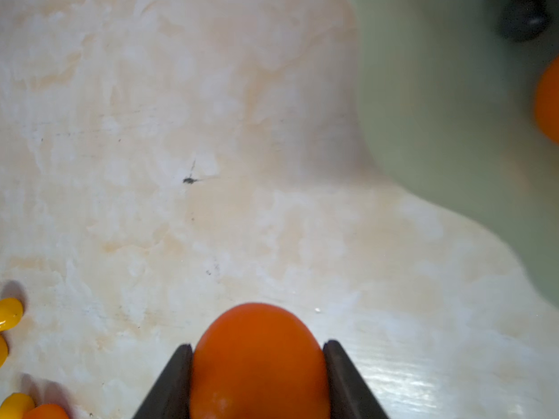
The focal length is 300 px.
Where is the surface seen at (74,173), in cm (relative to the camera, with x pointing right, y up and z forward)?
(-16.1, 2.7, 22.4)

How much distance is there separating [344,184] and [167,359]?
171mm

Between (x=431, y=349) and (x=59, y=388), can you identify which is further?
(x=59, y=388)

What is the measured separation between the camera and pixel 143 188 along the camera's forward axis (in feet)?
0.684

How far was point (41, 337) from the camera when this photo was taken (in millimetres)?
257

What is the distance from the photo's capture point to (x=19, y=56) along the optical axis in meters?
0.227

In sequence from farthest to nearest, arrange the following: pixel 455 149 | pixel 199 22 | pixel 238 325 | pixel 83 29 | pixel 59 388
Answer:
pixel 59 388, pixel 83 29, pixel 199 22, pixel 455 149, pixel 238 325

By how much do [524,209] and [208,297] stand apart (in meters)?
0.181

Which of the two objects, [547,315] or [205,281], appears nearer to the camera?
[547,315]

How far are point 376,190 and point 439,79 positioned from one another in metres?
0.060

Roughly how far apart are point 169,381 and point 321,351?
0.043 metres

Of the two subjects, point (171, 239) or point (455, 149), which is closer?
point (455, 149)

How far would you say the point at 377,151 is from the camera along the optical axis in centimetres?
16.4

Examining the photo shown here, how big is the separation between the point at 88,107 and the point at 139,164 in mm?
61

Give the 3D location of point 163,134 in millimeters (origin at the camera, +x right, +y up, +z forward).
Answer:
(-80, 49, 198)

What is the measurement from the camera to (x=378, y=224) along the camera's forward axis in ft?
0.554

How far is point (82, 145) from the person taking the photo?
219 mm

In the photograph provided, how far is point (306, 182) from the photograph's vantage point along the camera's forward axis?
0.579ft

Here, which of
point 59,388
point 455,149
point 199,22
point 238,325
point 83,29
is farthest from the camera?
point 59,388

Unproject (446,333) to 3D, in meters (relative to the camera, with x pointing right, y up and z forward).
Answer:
(0.086, -0.059, 0.167)

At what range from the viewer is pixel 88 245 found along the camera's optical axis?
229mm

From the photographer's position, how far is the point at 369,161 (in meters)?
0.166

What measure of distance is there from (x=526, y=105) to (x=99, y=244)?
274 mm
